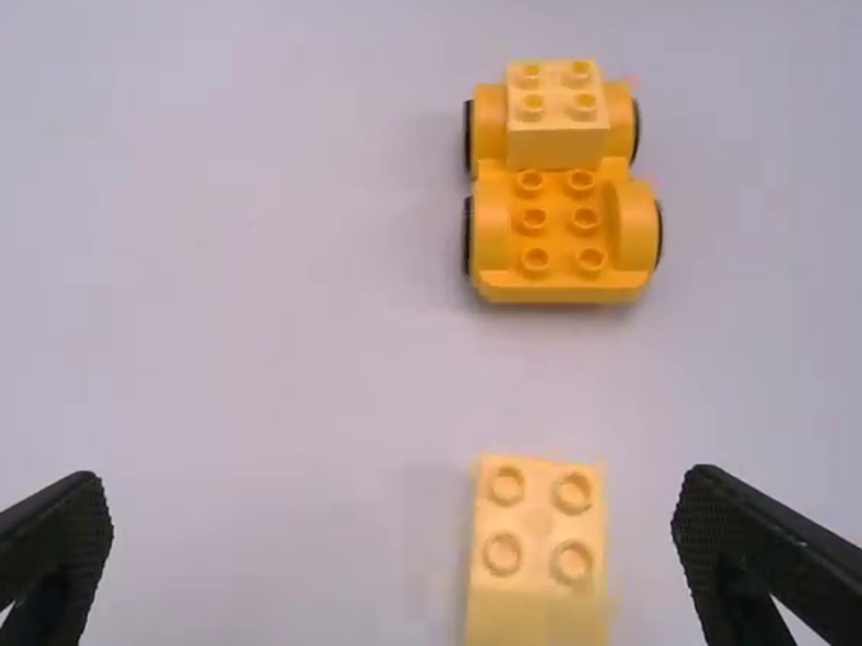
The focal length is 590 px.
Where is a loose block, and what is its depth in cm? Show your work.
Position in the image: (537, 546)
Edge pixels: (469, 549), (607, 549)
Size in the image = 607 - 469 = 138 px
True size ≈ 3.2 cm
Depth = focal length · true size / size in the image = 590 · 3.2 / 138 = 13.7 cm
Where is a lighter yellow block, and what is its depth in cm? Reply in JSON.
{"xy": [555, 118], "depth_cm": 19.0}
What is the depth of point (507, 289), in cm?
18.4
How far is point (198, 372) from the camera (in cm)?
19.9
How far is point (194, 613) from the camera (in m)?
0.160
